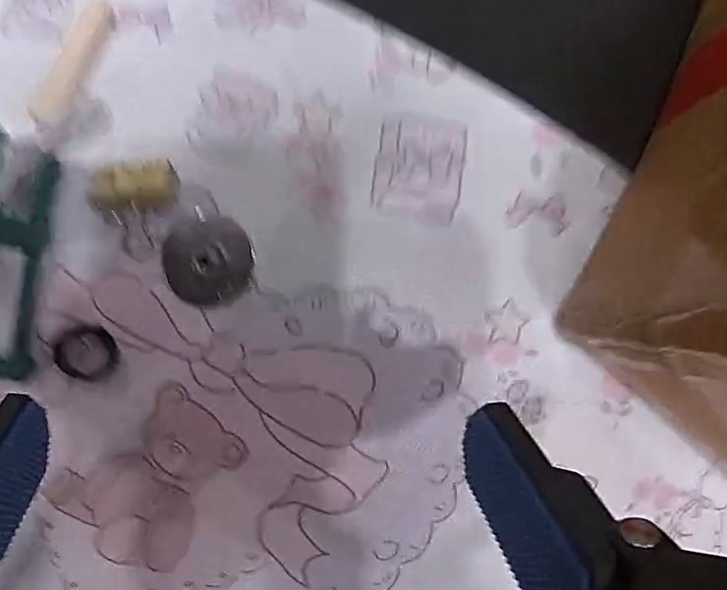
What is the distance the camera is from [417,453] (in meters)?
0.24

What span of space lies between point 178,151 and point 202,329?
0.242 ft

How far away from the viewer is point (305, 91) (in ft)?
0.78

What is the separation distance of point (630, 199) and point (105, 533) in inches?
10.35

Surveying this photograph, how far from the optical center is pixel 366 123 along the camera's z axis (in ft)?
0.79

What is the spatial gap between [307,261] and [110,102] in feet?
0.36

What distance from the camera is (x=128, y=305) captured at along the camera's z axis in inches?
9.14

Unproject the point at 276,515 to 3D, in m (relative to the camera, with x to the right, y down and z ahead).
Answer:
(-0.033, 0.092, 0.237)

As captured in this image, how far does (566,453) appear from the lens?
24.8 cm

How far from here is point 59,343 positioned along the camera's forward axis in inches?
8.82

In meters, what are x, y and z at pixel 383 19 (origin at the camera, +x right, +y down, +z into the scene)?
(0.012, -0.118, 0.242)

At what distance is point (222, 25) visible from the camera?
0.24 meters

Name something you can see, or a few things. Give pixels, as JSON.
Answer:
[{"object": "black ring", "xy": [86, 353]}]

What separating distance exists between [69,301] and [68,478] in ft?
0.25

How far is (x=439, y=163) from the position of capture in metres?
0.24
